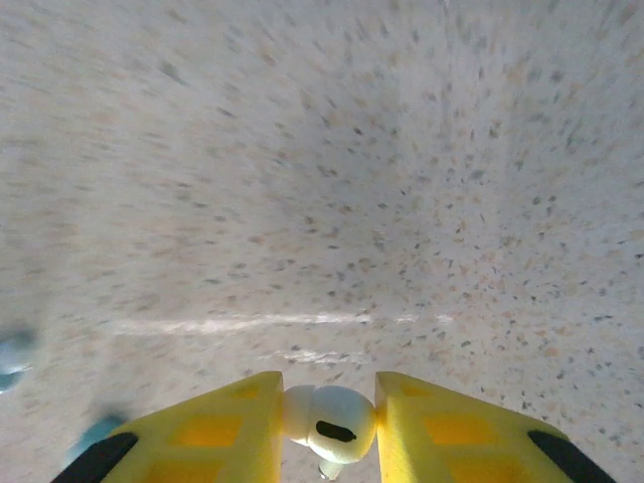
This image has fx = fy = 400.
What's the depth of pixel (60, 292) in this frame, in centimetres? 14.1 cm
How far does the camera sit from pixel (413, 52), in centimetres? 11.2 cm
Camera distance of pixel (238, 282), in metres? 0.136 m
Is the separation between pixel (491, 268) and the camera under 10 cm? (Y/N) N
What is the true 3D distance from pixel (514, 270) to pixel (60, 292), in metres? 0.159 m
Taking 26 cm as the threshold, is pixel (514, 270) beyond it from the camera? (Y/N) N
